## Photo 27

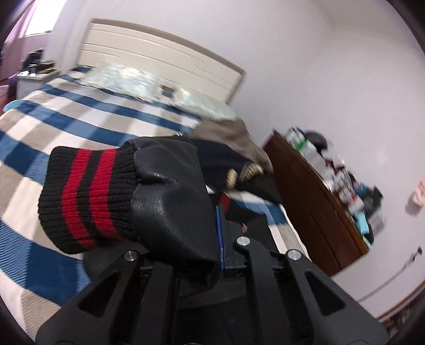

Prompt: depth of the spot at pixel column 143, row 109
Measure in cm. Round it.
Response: 101 cm

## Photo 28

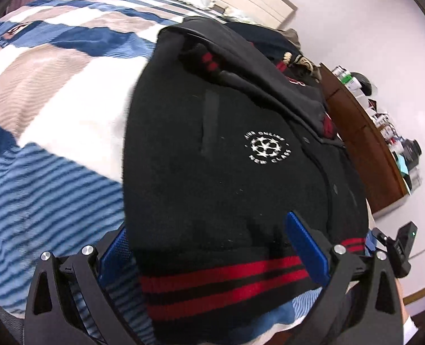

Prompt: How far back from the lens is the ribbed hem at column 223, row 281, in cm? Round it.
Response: 9 cm

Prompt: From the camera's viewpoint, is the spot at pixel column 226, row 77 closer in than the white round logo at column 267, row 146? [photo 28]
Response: no

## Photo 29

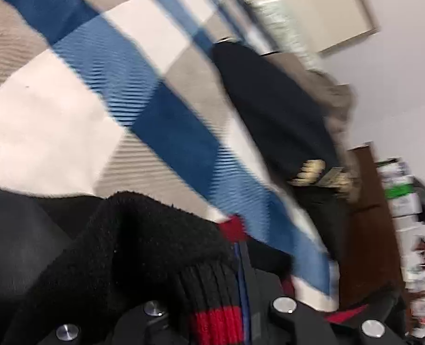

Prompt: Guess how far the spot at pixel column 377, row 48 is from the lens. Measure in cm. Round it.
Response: 149 cm

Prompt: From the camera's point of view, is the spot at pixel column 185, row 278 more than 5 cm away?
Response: yes

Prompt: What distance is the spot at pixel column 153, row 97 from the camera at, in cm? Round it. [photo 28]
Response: 13 cm

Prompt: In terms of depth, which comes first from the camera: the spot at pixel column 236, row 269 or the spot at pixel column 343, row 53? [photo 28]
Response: the spot at pixel column 236, row 269

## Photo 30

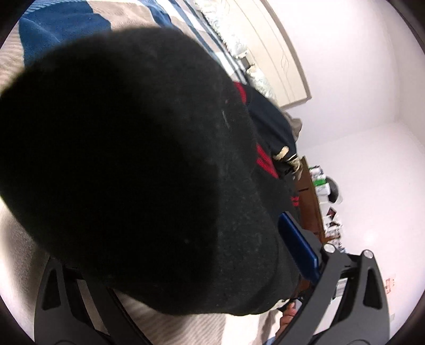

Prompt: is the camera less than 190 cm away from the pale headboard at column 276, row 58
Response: yes

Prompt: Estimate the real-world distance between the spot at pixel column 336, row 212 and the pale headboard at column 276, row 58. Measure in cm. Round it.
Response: 161 cm

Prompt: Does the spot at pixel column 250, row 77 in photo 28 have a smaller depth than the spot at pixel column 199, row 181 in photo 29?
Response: yes

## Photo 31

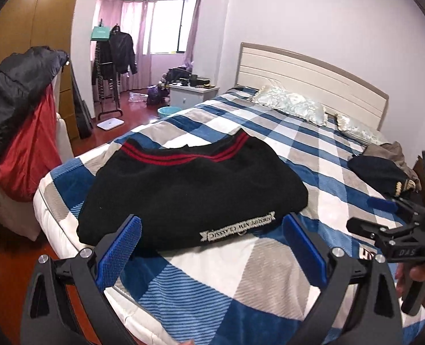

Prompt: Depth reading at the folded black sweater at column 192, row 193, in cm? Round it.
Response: 38 cm

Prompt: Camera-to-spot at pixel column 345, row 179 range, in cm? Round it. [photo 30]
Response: 132 cm

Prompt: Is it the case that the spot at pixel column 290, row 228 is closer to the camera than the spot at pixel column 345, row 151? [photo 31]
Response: yes

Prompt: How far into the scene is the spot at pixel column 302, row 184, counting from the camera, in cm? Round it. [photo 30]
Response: 123 cm

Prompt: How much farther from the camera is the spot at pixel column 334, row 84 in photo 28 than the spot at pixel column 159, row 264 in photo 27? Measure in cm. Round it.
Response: 93 cm

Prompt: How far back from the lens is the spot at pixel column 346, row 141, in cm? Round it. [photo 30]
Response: 163 cm

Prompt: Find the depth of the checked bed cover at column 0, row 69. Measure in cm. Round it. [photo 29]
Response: 20 cm

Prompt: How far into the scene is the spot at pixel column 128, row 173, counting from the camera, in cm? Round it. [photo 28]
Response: 10 cm

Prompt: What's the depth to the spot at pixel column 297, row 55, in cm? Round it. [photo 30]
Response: 120 cm

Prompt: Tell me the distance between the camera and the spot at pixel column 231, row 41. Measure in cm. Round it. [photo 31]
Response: 163 cm

